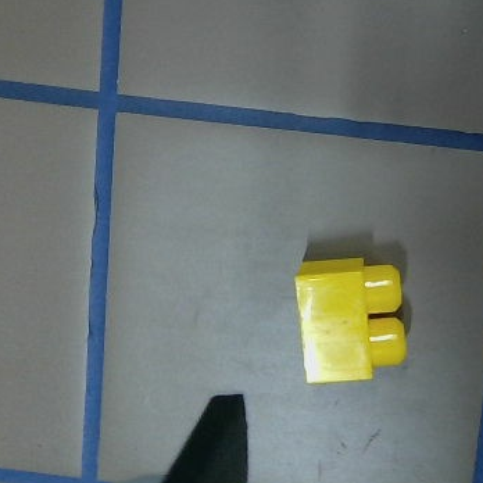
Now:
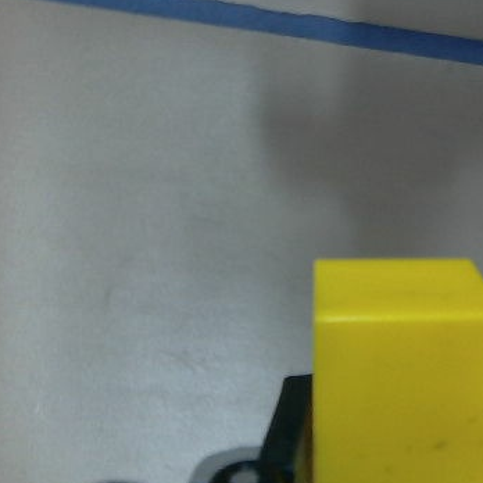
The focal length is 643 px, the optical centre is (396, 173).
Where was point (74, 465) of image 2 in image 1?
[170, 444]
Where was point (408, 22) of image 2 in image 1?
[402, 120]
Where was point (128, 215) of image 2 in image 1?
[209, 261]
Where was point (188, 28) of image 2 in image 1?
[249, 130]
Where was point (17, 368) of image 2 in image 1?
[133, 370]
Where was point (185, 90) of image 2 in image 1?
[247, 173]
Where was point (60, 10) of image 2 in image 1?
[165, 122]
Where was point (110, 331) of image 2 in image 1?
[196, 344]
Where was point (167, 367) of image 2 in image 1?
[236, 371]
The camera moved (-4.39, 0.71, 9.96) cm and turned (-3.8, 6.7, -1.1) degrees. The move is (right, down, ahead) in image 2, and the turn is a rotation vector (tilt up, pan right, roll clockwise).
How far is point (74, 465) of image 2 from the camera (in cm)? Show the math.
Match in image 1: (170, 444)
Lens distortion: small
Without the rotation = (170, 444) rotated by (3.8, -6.7, 1.1) degrees = (84, 402)
Disparity in y = 402 − 465 = -63 px
Pixels from centre = 402 − 173 = 229 px
Depth = (focal length × move down − pixels from centre × move ahead) / disparity = (643 × 0.71 − 229 × 9.96) / (-63) = (456.53 − 2280.84) / (-63) = -1824.31 / (-63) = 29.0 cm
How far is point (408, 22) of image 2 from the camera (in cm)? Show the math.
Match in image 1: (402, 120)
Lens distortion: small
Without the rotation = (402, 120) rotated by (3.8, -6.7, 1.1) degrees = (328, 76)
Disparity in x = 328 − 408 = -80 px
Pixels from centre = 328 − 396 = -68 px
Depth = (focal length × move right − pixels from centre × move ahead) / disparity = (643 × (-4.39) − (-68) × 9.96) / (-80) = (-2822.77 − (-677.28)) / (-80) = -2145.49 / (-80) = 26.8 cm
